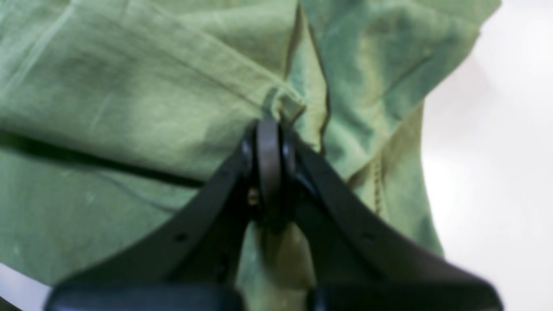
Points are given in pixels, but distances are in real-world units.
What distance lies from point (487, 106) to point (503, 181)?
0.042 m

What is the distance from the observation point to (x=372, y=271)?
50 millimetres

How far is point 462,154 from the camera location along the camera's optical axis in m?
0.128

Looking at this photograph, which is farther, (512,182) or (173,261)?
(512,182)

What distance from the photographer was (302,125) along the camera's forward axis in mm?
114

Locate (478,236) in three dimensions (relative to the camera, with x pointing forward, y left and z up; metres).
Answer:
(0.128, -0.110, -0.044)

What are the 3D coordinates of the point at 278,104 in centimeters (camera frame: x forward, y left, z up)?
(11.3, 0.0, 2.4)

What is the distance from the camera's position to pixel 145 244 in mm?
55

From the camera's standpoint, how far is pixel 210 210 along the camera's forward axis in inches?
2.65

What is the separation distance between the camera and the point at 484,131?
128mm

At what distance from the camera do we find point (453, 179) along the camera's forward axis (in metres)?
0.127

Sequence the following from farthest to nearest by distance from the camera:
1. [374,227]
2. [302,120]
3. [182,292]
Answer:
[302,120]
[374,227]
[182,292]

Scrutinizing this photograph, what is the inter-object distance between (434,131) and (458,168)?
23mm

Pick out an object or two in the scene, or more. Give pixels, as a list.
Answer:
- shirt (182,99)

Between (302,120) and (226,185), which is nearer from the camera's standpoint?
(226,185)

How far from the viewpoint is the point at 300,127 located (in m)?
0.114

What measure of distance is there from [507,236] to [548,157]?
0.161 ft

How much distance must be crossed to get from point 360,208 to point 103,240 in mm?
123
